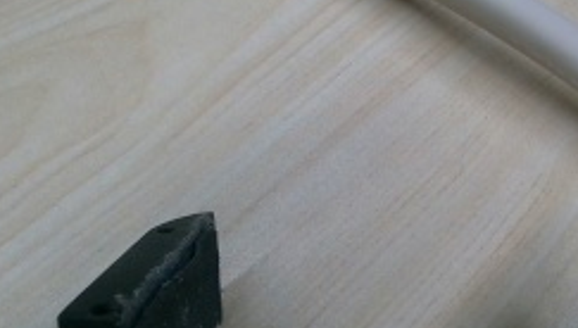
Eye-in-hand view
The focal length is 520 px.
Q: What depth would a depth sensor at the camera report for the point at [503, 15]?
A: 13.1 cm
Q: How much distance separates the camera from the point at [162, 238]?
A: 8.3 cm
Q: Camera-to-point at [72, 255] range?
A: 11.7 cm
